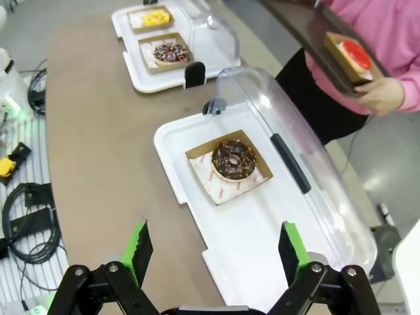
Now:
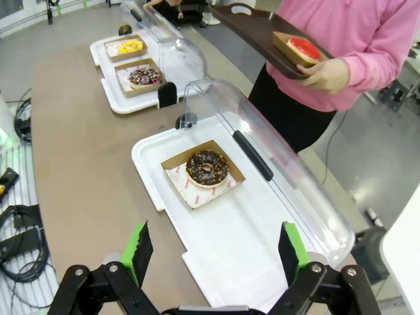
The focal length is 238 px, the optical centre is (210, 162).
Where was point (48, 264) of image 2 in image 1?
[60, 246]
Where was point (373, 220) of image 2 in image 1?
[385, 215]
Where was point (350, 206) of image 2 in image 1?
[364, 199]
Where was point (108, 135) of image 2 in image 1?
[129, 115]
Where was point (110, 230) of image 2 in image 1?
[128, 220]
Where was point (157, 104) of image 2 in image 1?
[183, 84]
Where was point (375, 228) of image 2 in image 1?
[387, 226]
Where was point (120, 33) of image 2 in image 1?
[145, 3]
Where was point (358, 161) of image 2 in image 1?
[376, 153]
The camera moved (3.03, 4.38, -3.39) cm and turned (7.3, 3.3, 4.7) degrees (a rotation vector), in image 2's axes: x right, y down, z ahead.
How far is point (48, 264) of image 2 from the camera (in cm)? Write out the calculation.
In image 1: (60, 246)
Lens distortion: too large to triangulate
Depth ~ 49.0 cm
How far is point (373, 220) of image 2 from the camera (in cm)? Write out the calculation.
In image 1: (385, 215)
Lens distortion: too large to triangulate
Depth ~ 159.8 cm
